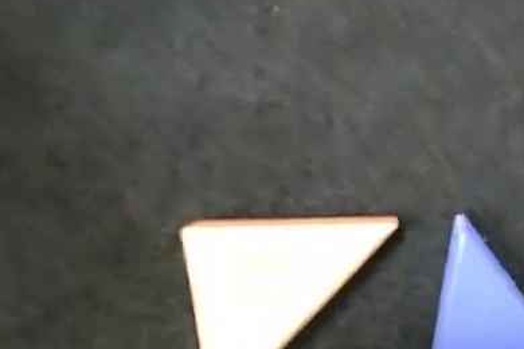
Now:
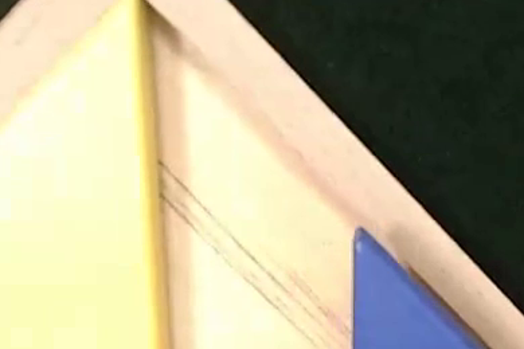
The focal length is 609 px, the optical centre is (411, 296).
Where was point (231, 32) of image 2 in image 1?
out of view
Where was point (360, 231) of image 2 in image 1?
moved
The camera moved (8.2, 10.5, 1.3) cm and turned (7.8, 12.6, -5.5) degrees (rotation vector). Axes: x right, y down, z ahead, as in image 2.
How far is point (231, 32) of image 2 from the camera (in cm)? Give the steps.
Same point in image 1: out of view, so can't triangulate
Depth: about 11.0 cm
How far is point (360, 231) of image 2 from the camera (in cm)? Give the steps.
Same point in image 1: it moved, so can't triangulate
Depth: about 11.8 cm
